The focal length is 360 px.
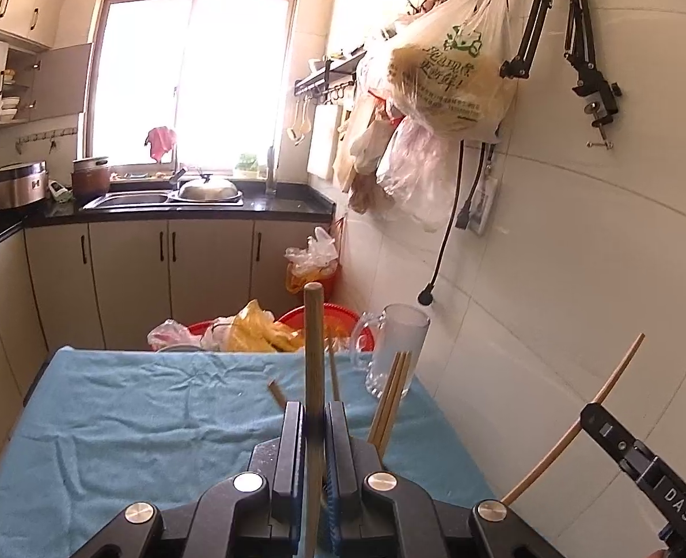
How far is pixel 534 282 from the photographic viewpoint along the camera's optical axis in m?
0.536

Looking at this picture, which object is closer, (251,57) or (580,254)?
(580,254)

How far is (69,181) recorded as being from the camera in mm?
1506

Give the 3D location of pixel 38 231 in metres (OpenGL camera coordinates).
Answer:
(-1.315, 0.260, -1.118)

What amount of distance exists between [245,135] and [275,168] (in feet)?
0.903

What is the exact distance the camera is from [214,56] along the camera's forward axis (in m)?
1.624

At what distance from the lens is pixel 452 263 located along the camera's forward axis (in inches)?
29.88

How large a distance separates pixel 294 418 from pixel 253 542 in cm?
4.8

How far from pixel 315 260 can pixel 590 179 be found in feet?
3.413

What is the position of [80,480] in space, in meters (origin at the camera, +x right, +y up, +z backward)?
(-0.330, -0.245, -0.300)

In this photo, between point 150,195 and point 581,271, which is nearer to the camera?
point 581,271

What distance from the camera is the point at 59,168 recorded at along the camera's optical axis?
57.12 inches

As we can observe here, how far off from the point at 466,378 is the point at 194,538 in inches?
28.03

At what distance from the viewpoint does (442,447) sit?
1.638 feet

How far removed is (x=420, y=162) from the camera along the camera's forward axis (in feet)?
2.435

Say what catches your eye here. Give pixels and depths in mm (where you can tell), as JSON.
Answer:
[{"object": "blue towel", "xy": [134, 444], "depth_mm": 383}, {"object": "glass mug", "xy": [404, 328]}]

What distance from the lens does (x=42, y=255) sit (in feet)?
3.809

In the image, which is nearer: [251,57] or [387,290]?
[387,290]
